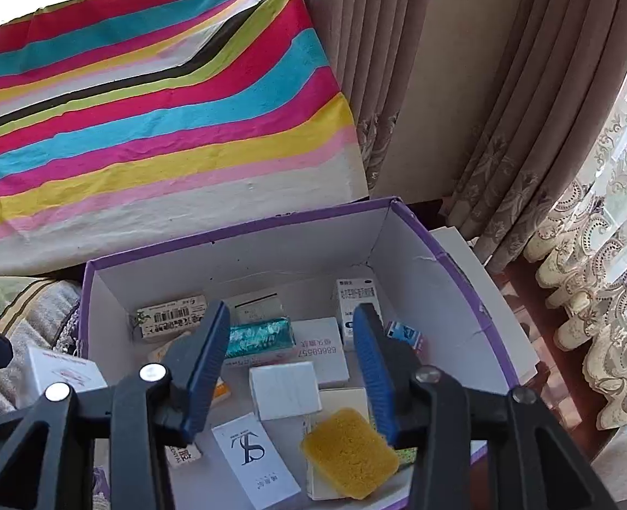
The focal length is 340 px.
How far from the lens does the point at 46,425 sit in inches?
1.97

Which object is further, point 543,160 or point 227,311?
point 543,160

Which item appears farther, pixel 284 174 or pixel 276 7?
pixel 276 7

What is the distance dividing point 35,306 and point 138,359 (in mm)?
130

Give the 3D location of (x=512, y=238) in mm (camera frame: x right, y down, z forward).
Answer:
(582, -34, 860)

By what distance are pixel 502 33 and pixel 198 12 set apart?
0.73 m

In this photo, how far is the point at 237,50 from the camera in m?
0.42

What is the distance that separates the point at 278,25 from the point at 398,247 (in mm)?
333

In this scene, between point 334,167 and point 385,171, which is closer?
point 334,167

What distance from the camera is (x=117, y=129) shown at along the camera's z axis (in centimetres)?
35.1

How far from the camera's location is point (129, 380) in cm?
7.1

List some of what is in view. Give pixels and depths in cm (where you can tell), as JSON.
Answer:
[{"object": "white printed carton", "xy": [66, 370]}, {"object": "yellow sponge", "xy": [350, 452], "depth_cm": 21.3}, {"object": "striped cloth", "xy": [112, 116], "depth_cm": 37.0}]

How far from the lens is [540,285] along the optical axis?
90.7 cm

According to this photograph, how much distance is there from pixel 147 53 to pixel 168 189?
1.356 ft

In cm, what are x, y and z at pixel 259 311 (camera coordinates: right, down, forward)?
(-5.3, 5.6, 32.8)

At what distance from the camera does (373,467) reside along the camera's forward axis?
0.682ft

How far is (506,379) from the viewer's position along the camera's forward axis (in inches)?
9.01

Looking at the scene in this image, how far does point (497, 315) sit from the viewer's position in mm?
377
